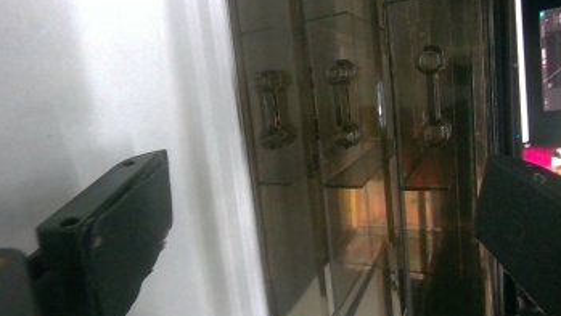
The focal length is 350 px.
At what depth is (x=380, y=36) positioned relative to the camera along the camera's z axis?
0.131 m

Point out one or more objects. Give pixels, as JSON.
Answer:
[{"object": "smoky clear drawer box", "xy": [349, 156]}]

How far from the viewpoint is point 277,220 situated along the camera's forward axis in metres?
0.172

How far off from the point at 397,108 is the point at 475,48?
0.107 ft

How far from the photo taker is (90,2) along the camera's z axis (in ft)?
0.342

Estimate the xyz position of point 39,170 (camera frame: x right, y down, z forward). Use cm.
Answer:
(-6.3, 0.3, 9.3)

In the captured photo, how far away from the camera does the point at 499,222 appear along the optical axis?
8.4 centimetres

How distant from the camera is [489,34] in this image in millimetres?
114

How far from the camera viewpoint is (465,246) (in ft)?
0.436

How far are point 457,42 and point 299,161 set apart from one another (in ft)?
0.257

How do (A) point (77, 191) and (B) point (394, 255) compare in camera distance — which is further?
(B) point (394, 255)

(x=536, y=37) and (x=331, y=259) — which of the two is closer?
(x=331, y=259)

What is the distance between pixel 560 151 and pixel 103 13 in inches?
63.45

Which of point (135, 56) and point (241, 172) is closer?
point (135, 56)

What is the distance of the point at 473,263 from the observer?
133 millimetres

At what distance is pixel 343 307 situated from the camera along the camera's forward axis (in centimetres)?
16.5

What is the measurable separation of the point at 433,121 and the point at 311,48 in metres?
0.057

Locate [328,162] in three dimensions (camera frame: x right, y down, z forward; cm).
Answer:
(2.1, 0.2, 15.3)
